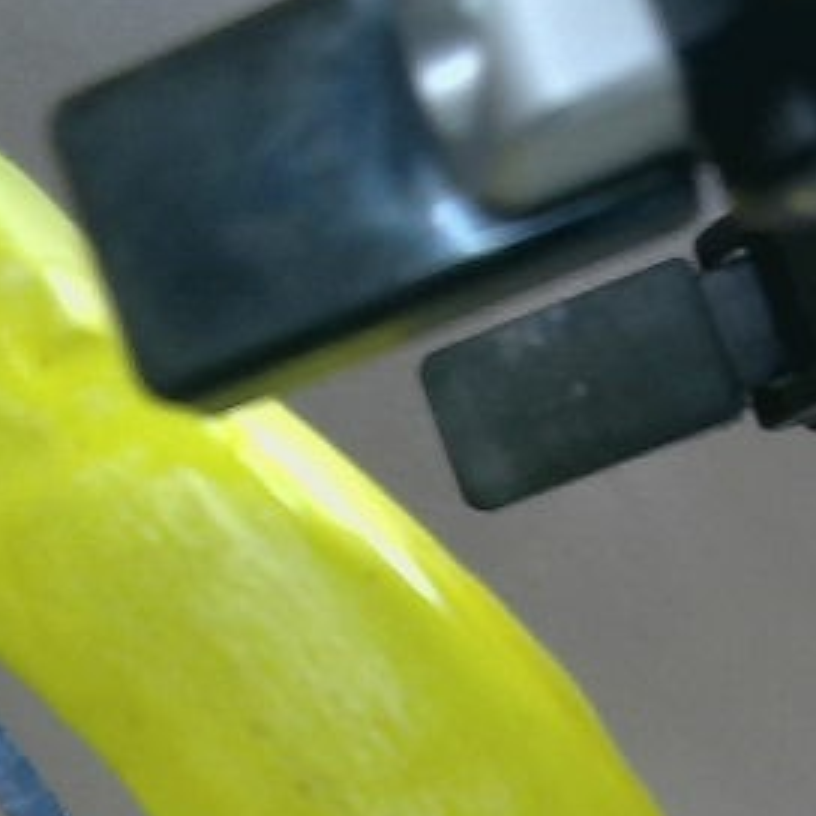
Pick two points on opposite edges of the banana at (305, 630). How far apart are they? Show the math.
True size ~ 3.6 cm
Endpoints: (124, 779), (426, 532)
Apparent size = sqrt((426 - 124)**2 + (779 - 532)**2) = 390 px
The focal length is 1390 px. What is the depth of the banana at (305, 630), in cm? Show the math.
Depth = focal length * true size / apparent size = 1390 * 3.6 / 390 = 12.8 cm
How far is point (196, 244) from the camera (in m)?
0.10
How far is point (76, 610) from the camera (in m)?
0.13
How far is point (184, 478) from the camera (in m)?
0.13
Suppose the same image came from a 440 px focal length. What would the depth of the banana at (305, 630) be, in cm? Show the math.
Depth = focal length * true size / apparent size = 440 * 3.6 / 390 = 4.1 cm
